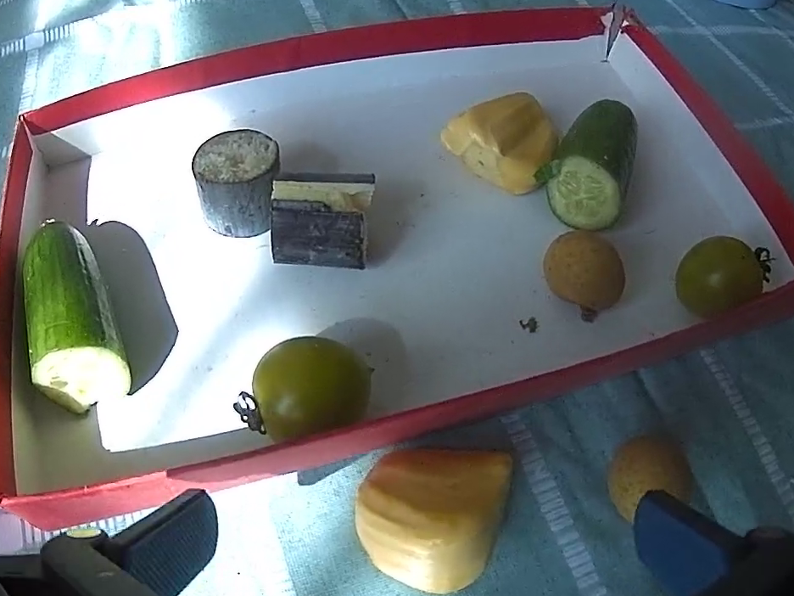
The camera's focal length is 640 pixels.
<question>please estimate depth for the yellow chunk at pixel column 430, row 508
1. 7 in
2. 4 in</question>
<answer>1</answer>
<question>Tell me if the yellow chunk at pixel column 430, row 508 would slide into a 3 in opening without touching the sides.
1. Yes
2. No</question>
<answer>1</answer>
